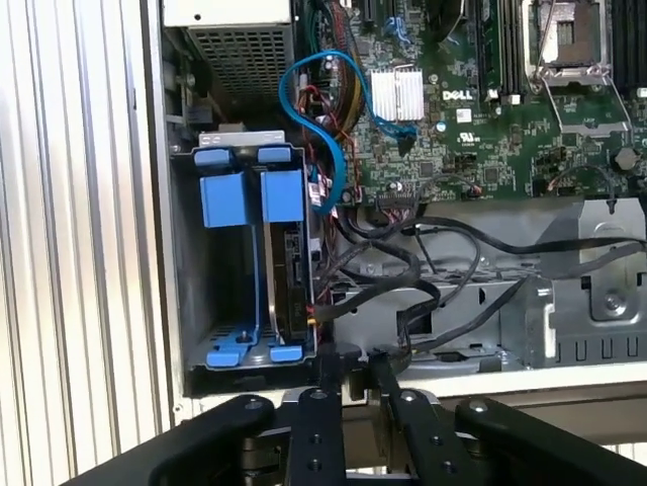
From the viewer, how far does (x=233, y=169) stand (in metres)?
0.211

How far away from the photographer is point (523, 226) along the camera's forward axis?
1.224 feet

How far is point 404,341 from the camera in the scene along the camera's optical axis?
26.5 centimetres

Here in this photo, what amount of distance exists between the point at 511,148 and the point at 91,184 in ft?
1.228

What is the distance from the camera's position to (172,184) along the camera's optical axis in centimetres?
20.5

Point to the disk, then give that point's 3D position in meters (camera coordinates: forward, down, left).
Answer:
(291, 258), at (0.216, 0.005, 0.017)

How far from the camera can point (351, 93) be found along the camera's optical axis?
282mm

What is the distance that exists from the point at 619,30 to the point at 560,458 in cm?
42.4

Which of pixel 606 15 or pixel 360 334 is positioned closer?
pixel 360 334

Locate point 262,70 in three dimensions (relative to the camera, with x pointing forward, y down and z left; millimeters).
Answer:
(251, -112, 38)

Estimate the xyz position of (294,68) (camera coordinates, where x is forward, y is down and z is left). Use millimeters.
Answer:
(237, -107, 17)

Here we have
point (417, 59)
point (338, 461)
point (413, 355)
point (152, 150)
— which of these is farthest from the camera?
point (417, 59)

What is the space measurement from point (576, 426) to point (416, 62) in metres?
0.295

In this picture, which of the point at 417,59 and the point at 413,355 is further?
the point at 417,59

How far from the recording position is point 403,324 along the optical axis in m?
0.271

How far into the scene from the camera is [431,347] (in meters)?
0.264

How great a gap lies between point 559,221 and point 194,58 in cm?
27.8

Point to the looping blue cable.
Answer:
[336,163]

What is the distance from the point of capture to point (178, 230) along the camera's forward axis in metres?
0.214

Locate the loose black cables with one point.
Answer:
[411,268]
